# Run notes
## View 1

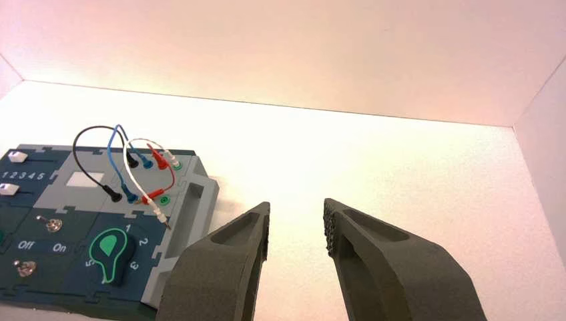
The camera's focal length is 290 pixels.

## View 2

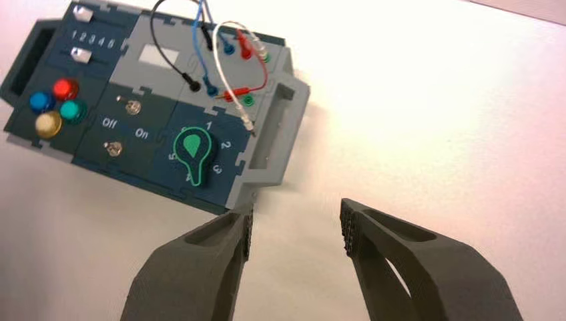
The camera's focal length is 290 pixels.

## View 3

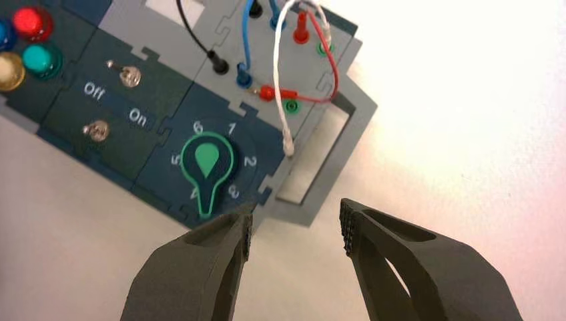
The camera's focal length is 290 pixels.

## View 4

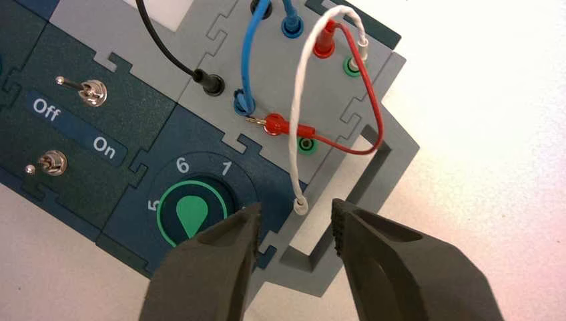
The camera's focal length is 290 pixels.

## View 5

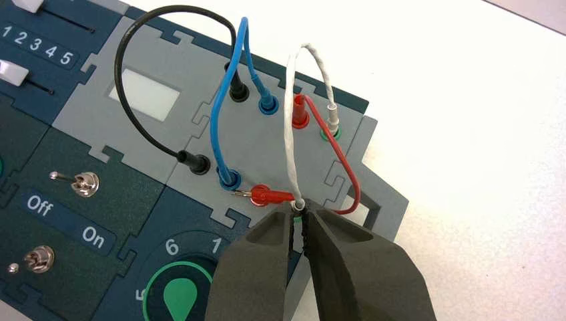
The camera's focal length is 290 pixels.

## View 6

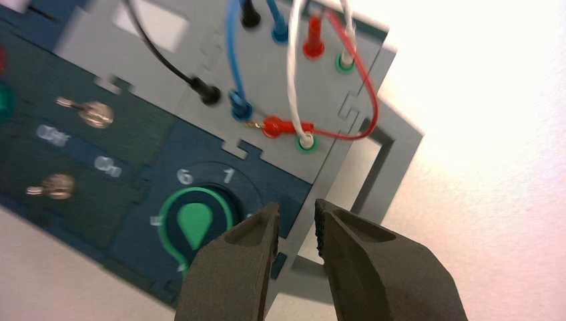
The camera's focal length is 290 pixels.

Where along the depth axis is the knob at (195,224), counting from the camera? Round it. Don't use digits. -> sixteen centimetres
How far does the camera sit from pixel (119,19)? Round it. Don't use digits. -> twenty centimetres
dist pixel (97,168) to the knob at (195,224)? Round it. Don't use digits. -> nine centimetres
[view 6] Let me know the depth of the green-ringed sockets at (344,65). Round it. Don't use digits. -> eighteen centimetres
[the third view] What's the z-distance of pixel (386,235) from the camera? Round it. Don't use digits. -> nine centimetres
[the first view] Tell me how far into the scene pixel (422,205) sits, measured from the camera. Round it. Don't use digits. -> forty-five centimetres
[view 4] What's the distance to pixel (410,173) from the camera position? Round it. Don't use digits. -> twenty-seven centimetres
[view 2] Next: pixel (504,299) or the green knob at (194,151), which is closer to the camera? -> pixel (504,299)
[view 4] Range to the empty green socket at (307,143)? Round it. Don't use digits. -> eighteen centimetres
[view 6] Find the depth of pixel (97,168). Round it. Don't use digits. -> nineteen centimetres
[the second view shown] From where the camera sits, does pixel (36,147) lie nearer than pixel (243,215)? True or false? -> false
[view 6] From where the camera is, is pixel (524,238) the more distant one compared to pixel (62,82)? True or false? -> true
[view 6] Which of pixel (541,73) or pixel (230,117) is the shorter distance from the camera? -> pixel (230,117)
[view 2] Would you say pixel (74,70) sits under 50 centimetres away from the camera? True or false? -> true
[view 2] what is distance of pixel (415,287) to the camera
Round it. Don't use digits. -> eight centimetres
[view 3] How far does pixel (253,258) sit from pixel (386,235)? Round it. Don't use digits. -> twenty-five centimetres
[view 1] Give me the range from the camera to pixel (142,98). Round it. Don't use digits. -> sixty-one centimetres
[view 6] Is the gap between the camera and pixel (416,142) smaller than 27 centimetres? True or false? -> true
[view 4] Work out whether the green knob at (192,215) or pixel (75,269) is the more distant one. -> pixel (75,269)
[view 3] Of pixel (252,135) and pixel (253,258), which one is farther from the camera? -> pixel (253,258)
